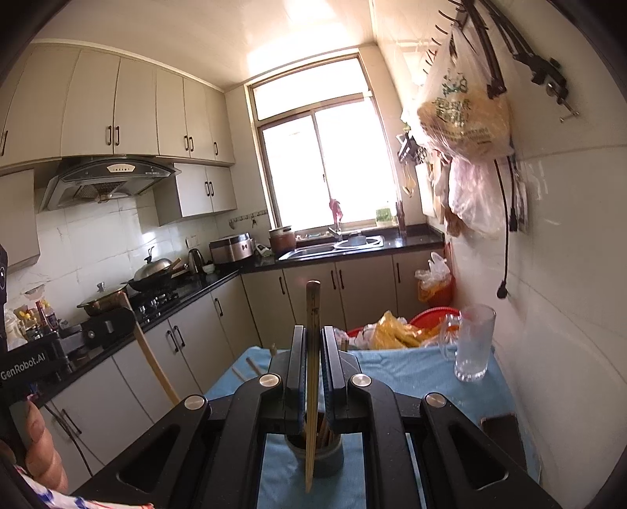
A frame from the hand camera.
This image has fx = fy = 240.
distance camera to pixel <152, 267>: 125 centimeters
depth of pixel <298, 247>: 212 centimeters
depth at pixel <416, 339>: 85 centimeters
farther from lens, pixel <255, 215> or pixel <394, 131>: Pixel <255, 215>
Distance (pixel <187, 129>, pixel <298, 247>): 140 centimeters
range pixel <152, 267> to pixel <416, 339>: 146 centimeters
